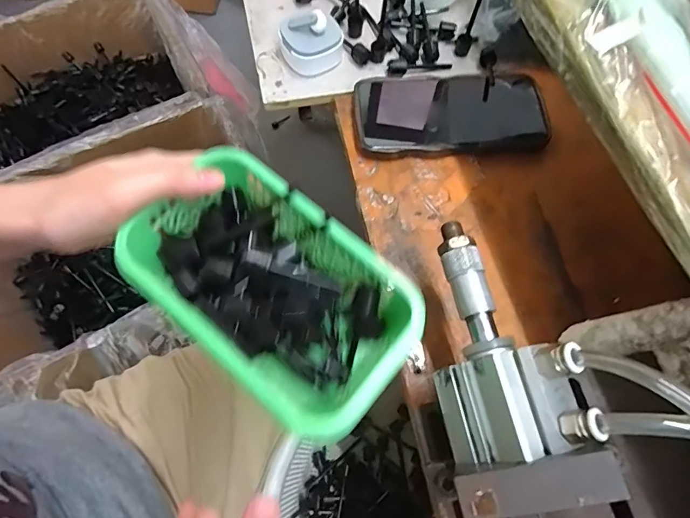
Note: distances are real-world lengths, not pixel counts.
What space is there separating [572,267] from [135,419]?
0.403m

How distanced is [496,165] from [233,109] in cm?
54.4

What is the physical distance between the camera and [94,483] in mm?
317

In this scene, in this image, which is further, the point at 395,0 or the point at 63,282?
the point at 63,282

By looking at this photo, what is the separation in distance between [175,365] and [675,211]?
0.432 meters

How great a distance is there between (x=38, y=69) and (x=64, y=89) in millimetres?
83

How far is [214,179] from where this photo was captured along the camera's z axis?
0.244 m

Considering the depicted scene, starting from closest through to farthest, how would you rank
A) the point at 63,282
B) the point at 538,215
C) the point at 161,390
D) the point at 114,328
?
1. the point at 538,215
2. the point at 161,390
3. the point at 114,328
4. the point at 63,282

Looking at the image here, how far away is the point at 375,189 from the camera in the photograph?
0.360 meters

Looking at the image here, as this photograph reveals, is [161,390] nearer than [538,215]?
No

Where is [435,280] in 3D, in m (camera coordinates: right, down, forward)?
(0.070, 0.017, 0.333)

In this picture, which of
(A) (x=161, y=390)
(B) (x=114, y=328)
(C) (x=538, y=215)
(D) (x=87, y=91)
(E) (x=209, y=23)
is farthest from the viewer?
(E) (x=209, y=23)

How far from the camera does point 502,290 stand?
0.326 m

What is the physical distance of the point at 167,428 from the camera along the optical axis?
39.2 cm

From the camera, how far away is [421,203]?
1.160ft

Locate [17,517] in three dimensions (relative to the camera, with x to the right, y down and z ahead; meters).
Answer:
(-0.173, 0.137, 0.226)

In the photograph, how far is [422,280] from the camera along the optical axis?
0.332m

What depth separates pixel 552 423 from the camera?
0.205 meters

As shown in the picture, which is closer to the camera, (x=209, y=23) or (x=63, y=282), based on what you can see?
(x=63, y=282)

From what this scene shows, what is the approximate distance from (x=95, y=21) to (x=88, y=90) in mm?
129

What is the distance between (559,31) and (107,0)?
0.861m

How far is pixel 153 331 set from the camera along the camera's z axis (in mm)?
567

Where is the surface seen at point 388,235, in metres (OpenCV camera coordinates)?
(0.035, -0.019, 0.344)
